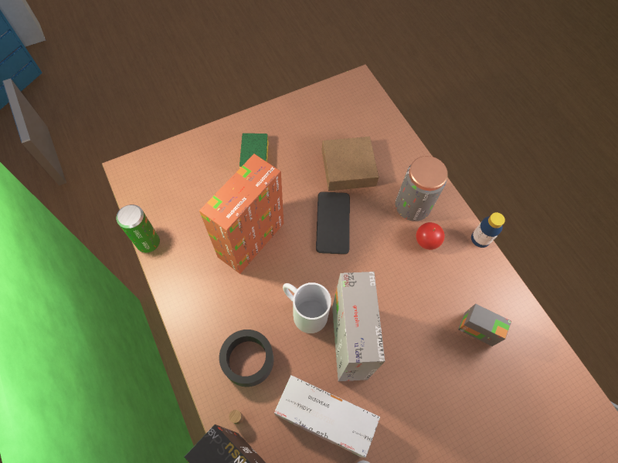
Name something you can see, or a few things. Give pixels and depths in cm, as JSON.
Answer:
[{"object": "bottle", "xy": [487, 230], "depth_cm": 101.4}, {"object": "jar", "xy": [421, 187], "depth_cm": 97.5}, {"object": "box", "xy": [327, 417], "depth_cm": 85.4}, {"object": "phone", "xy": [333, 223], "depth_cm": 108.7}]

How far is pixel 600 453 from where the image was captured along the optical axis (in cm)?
90.4

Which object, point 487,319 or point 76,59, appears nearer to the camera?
point 487,319

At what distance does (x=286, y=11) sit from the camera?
2639 mm

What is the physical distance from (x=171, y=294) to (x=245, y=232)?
23.6cm

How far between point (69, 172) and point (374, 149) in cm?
159.1

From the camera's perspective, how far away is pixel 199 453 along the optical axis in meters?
0.628

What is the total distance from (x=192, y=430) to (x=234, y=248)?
3.599ft

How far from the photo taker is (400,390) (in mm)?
943

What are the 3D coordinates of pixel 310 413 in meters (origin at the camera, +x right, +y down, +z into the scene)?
(0.002, 0.327, 0.856)

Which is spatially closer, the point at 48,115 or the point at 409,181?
the point at 409,181

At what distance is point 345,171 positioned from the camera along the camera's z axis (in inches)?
43.54

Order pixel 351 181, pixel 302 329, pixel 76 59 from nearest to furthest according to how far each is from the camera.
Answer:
pixel 302 329 < pixel 351 181 < pixel 76 59

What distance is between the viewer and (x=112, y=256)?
6.570 ft

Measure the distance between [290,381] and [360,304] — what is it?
0.210 meters

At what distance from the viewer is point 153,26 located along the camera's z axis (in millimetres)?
2568

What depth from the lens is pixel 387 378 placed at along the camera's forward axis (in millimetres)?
953

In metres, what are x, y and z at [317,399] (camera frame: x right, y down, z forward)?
(0.015, 0.305, 0.867)
